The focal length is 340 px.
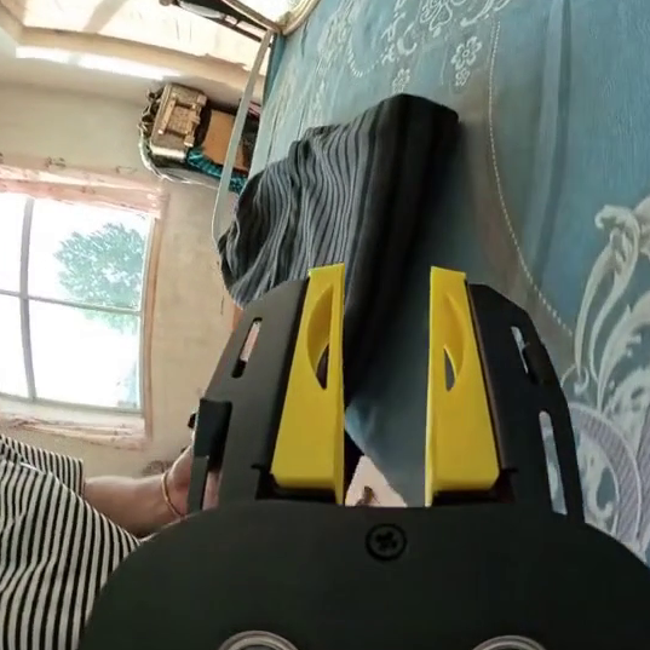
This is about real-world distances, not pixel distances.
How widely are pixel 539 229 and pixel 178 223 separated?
11.243 feet

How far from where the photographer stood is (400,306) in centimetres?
28.1

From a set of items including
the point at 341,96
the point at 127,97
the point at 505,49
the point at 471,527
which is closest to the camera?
the point at 471,527

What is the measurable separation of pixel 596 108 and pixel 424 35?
260 millimetres

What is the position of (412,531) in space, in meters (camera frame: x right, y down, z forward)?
(0.013, 0.034, 0.049)

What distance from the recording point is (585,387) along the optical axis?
13.8 centimetres

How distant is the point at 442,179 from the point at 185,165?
8.777 ft

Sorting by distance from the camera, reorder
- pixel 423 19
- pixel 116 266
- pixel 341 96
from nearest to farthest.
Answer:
pixel 423 19
pixel 341 96
pixel 116 266

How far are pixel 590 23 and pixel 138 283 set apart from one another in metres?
3.809

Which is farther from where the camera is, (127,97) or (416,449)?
(127,97)

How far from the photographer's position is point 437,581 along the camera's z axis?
0.042 meters

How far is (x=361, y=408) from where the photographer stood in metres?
0.328

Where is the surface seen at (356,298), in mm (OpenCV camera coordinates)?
(23, -20, 253)

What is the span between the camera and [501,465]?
0.060 m

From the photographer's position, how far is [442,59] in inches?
9.92

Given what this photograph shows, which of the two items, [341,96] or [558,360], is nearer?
[558,360]

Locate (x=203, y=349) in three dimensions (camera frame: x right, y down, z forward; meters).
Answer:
(-1.312, 0.277, 3.605)

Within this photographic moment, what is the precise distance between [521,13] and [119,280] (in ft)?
12.494

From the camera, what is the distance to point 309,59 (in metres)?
0.694

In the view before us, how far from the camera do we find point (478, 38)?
20.7 cm

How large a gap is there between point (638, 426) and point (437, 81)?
32.6 cm

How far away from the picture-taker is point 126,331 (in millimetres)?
3414
